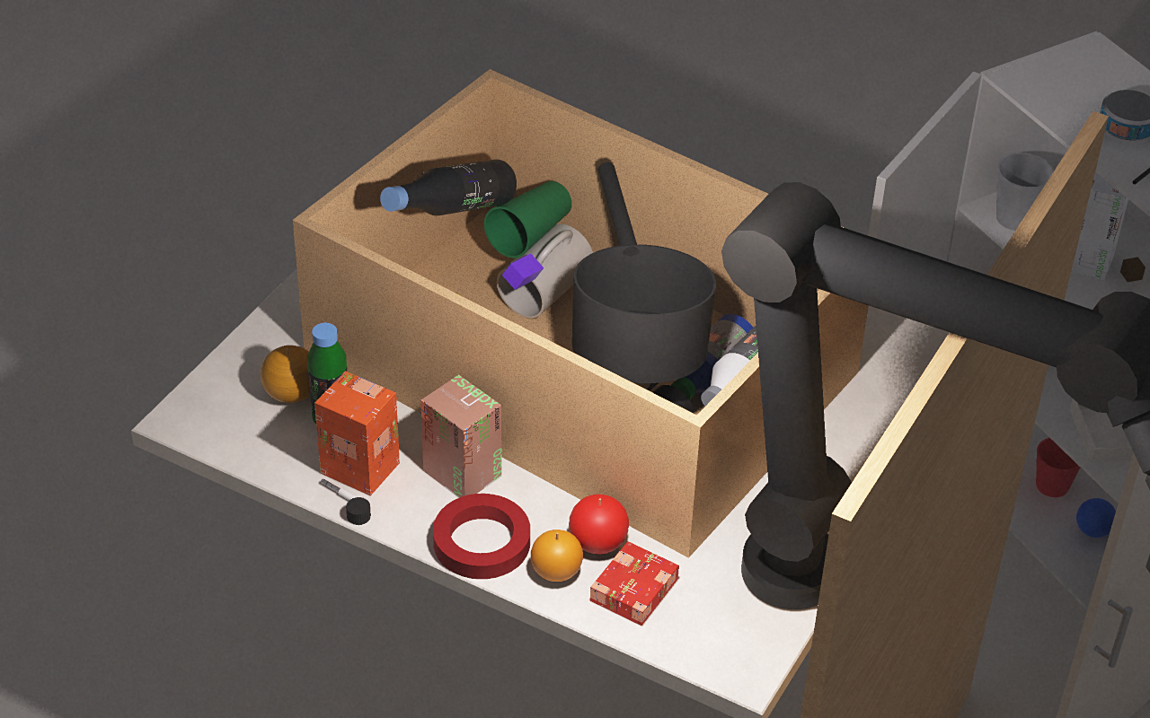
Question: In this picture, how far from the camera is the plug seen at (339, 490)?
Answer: roughly 258 cm

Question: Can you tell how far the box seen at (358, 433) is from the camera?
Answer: roughly 251 cm

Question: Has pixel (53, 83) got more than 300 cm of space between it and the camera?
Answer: yes

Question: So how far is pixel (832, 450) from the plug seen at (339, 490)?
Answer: roughly 61 cm

